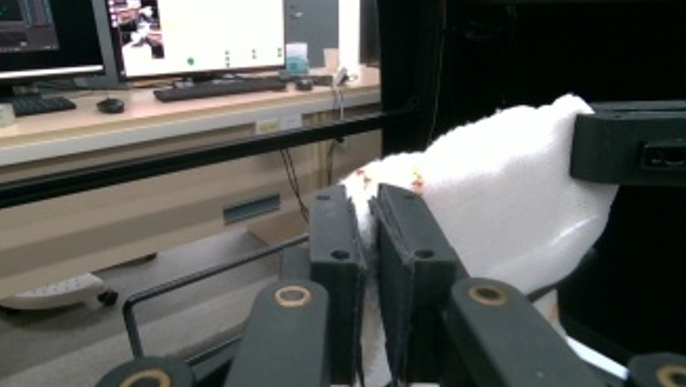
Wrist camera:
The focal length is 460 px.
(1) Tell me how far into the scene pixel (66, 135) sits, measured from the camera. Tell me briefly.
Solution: The distance from the camera to pixel (66, 135) is 1.08 m.
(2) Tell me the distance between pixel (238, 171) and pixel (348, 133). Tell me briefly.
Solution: Pixel (348, 133) lies at a distance from pixel (238, 171) of about 0.41 m.
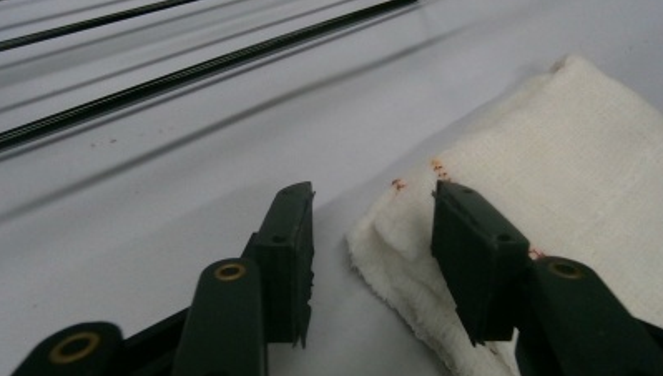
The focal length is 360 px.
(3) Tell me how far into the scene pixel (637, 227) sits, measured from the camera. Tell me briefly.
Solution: The distance from the camera to pixel (637, 227) is 0.12 m.
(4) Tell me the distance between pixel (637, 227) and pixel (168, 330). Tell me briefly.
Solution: Pixel (168, 330) lies at a distance from pixel (637, 227) of about 0.14 m.
